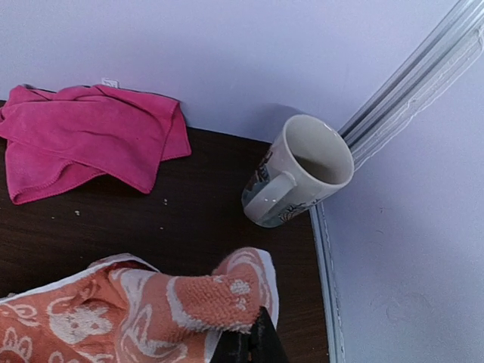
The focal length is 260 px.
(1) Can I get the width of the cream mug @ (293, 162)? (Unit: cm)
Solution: 7.9 cm
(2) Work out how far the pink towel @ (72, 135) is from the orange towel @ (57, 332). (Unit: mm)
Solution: 219 mm
